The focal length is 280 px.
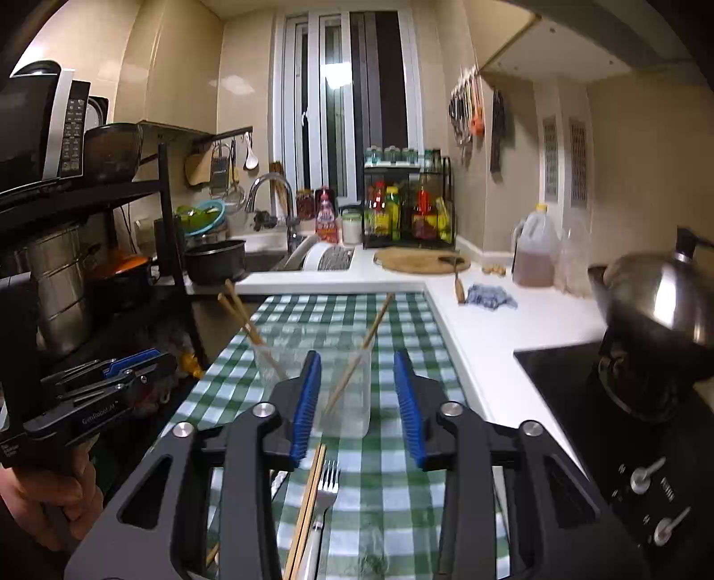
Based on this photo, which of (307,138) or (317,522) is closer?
(317,522)

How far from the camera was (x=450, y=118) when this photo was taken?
3.316ft

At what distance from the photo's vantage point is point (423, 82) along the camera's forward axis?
1.044m

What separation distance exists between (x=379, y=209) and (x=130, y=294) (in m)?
1.007

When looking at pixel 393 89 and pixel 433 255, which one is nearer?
pixel 433 255

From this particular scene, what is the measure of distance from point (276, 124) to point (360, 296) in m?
1.091

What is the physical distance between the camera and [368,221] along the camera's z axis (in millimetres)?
1171

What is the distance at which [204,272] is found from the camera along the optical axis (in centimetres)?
76.0

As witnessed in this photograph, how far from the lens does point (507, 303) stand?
611mm

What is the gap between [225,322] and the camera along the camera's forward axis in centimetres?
89.3

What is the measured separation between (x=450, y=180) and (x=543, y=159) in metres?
0.449

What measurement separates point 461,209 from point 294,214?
78.5 cm

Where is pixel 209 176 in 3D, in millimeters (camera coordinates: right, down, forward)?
(-800, -626, 1231)

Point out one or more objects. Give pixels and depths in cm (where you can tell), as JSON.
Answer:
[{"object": "round wooden board", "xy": [419, 259], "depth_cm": 93.3}, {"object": "white counter", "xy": [513, 321], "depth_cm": 52.9}, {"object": "container", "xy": [347, 393], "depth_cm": 33.0}, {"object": "lidded wok", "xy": [656, 299]}, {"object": "blue rag", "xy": [491, 297], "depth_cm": 60.0}, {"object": "fork", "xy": [325, 491], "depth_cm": 26.5}]

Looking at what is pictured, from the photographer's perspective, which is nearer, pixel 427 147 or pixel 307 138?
pixel 427 147

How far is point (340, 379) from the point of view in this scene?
1.051 ft

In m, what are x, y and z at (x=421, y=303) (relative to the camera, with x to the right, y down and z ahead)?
(0.181, 0.031, 0.766)

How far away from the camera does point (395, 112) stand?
1.178 m
